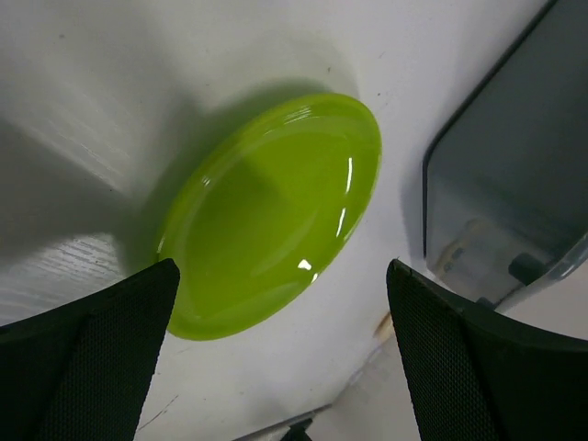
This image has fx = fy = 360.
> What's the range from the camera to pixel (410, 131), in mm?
279 millimeters
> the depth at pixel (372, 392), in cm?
98 centimeters
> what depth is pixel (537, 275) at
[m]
0.30 meters
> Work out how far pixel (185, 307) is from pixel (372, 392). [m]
0.95 meters
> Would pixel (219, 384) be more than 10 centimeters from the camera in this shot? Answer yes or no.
yes
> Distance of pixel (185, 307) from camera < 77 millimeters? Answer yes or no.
no
